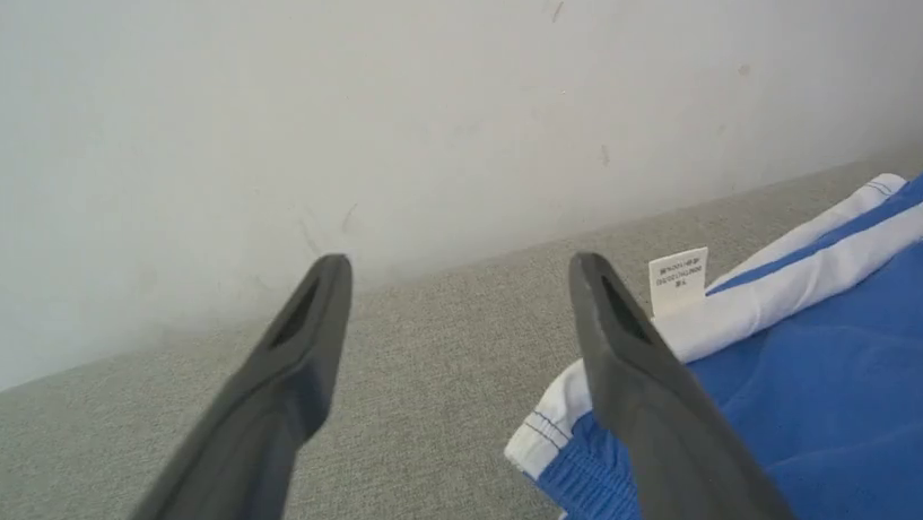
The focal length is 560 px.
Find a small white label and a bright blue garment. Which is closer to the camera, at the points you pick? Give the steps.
Small white label: pixel (677, 273), depth: about 22.4 cm
Bright blue garment: pixel (872, 386), depth: about 17.7 cm
Depths: 17.7 < 22.4
Closer to the camera: bright blue garment
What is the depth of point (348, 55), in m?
0.394
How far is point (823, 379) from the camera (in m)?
0.189
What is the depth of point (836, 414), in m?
0.175
